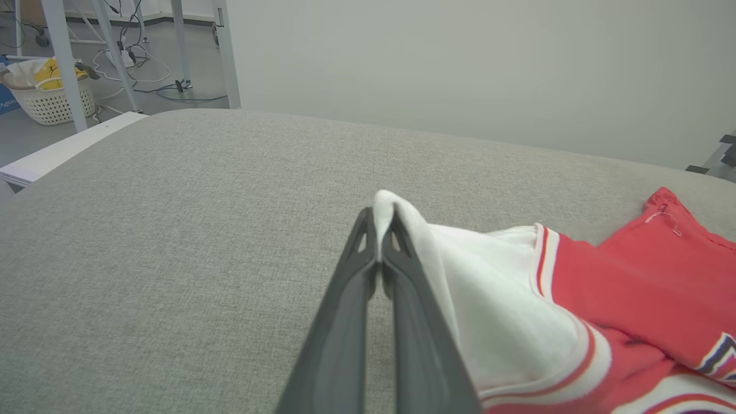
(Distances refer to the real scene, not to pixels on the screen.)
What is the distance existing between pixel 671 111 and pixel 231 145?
889 millimetres

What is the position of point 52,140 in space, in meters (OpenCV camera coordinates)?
(-1.063, -0.193, 0.892)

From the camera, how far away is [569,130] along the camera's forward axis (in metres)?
0.640

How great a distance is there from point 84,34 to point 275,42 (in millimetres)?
2395

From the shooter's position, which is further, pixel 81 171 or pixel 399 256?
pixel 81 171

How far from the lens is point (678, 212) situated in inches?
11.38

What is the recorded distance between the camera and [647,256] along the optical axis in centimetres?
23.7

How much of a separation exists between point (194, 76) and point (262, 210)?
1.678 m

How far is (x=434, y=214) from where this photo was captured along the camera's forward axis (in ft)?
0.853

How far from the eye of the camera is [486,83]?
0.593 metres

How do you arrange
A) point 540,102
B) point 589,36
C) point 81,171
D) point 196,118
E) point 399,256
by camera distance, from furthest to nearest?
point 540,102
point 589,36
point 196,118
point 81,171
point 399,256

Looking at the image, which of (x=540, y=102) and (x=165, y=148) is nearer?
(x=165, y=148)

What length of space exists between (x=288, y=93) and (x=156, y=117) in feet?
1.023

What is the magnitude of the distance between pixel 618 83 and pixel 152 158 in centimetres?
83.1

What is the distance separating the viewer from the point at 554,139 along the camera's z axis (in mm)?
657

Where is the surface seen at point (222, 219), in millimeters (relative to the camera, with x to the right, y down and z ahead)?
(-118, 18, 229)

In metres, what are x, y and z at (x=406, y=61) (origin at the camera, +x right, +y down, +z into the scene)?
(0.082, -0.284, 0.581)

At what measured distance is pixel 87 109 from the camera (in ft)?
3.338

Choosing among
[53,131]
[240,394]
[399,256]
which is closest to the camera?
[399,256]

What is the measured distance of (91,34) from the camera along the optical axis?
1.899m

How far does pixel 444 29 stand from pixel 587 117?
0.386 metres

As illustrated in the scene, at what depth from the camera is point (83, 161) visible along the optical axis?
0.289 m
